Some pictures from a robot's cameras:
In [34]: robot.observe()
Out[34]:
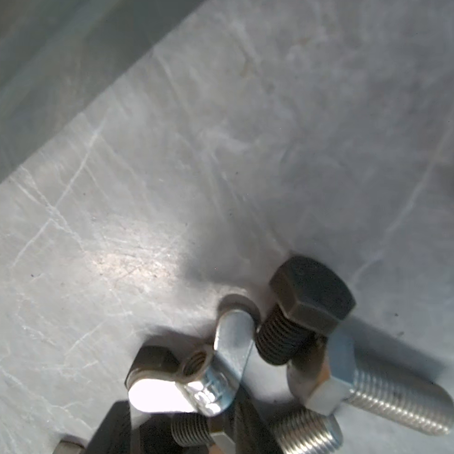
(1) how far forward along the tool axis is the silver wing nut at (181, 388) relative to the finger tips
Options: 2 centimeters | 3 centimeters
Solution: 2 centimeters
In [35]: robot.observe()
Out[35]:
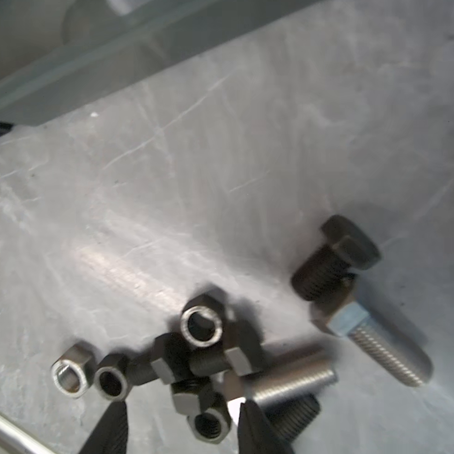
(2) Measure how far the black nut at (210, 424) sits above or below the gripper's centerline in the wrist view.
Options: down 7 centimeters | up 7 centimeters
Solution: down 7 centimeters
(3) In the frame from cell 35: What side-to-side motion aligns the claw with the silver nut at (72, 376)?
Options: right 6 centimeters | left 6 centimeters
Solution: left 6 centimeters
